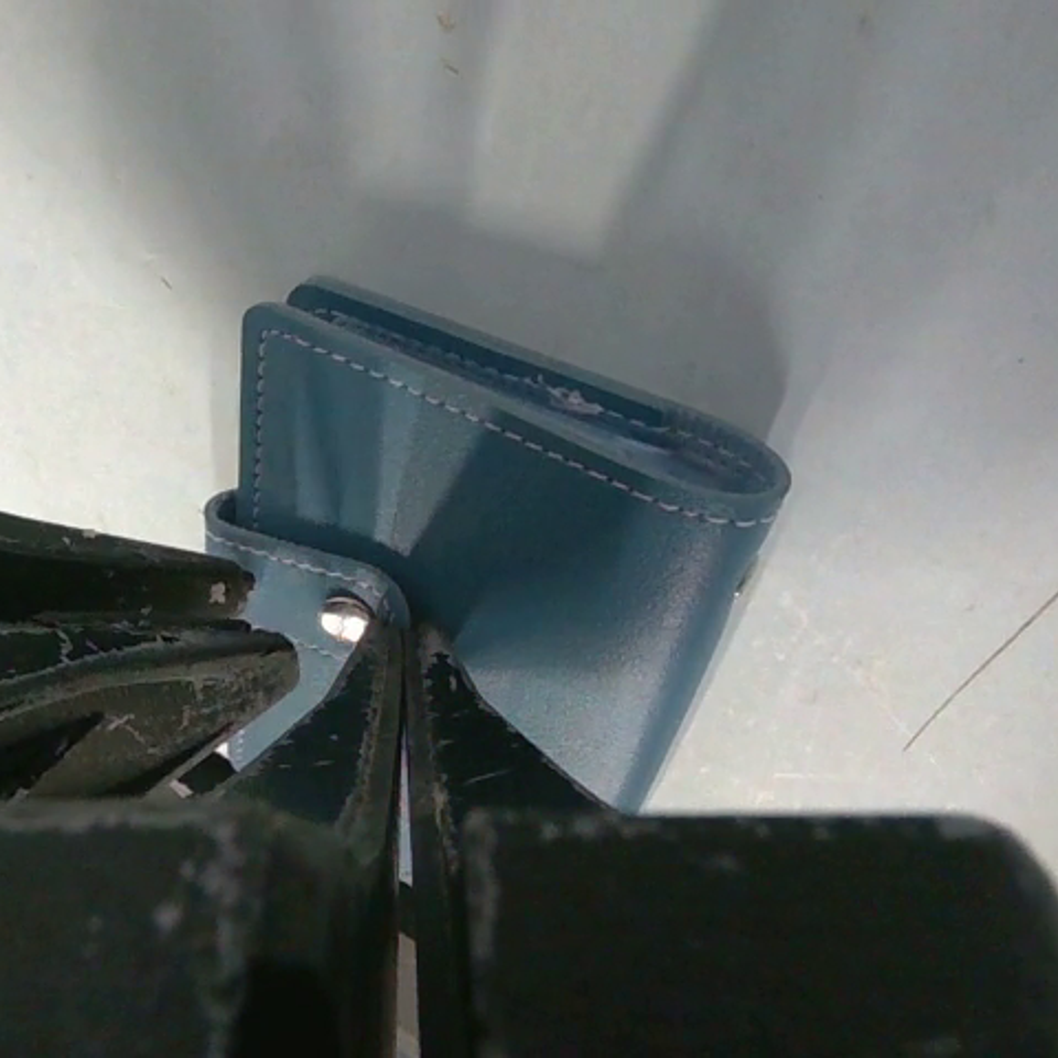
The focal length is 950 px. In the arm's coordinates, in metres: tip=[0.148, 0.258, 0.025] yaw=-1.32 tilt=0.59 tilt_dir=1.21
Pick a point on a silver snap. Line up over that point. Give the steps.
Silver snap: at (344, 616)
Spot straight below the gripper: (447, 594)
Error right in the picture ~ -0.009 m
Error up in the picture ~ 0.003 m
Picture right, in the arm's axes = (cos(yaw), sin(yaw)) = (cos(-1.32), sin(-1.32)) = (0.248, -0.969)
Picture up, in the arm's axes = (-sin(yaw), cos(yaw)) = (0.969, 0.248)
Move = error right * picture right + error up * picture up = -0.009 * (0.248, -0.969) + 0.003 * (0.969, 0.248) = (0.001, 0.009) m
New position = tip + move = (0.148, 0.258) + (0.001, 0.009) = (0.149, 0.267) m
Distance to move = sqrt(0.001**2 + 0.009**2) = 0.009 m
Lined up before the move (within 0.02 m)? 0.009 < 0.02, so yes
